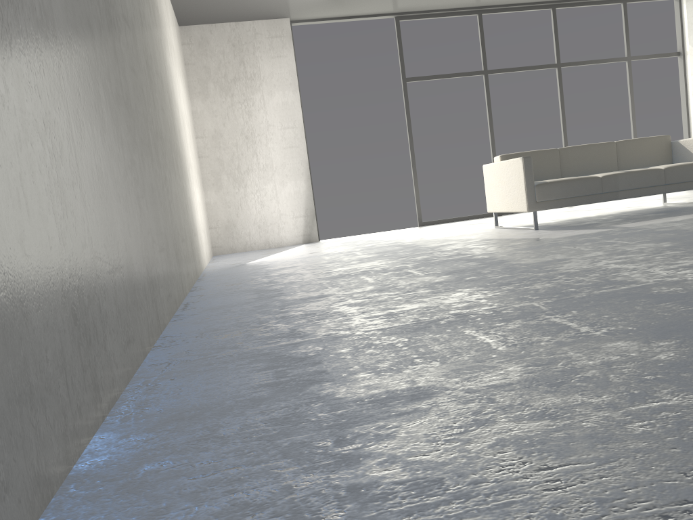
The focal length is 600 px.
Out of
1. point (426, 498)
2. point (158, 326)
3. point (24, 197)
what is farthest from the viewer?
point (158, 326)

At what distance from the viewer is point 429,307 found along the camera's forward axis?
220 cm

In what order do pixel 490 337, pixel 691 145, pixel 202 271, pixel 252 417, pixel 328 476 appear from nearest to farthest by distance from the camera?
pixel 328 476, pixel 252 417, pixel 490 337, pixel 202 271, pixel 691 145

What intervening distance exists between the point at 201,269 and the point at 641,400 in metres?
4.05

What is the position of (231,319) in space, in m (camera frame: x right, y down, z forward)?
(-0.47, 0.25, 2.46)

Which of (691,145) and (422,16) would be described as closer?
(691,145)

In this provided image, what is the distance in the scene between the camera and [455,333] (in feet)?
5.75

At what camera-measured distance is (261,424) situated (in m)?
1.21

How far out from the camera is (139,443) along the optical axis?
119 cm

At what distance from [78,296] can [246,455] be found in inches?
21.2

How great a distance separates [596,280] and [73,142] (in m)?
1.86

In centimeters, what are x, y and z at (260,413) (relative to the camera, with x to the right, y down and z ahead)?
(-18, 33, 127)

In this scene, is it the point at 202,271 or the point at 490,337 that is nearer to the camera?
the point at 490,337

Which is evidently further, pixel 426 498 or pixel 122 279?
pixel 122 279

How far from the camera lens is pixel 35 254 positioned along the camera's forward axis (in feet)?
3.51

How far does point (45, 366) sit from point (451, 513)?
72cm

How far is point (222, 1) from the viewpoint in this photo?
19.2 ft

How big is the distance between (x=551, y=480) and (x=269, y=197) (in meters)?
6.11

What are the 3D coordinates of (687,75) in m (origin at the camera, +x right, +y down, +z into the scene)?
(4.34, -2.34, 7.63)

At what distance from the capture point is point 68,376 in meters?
1.16

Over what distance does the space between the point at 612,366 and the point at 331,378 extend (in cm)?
63

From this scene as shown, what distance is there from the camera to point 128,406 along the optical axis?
1443 millimetres

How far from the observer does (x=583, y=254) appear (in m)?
3.05
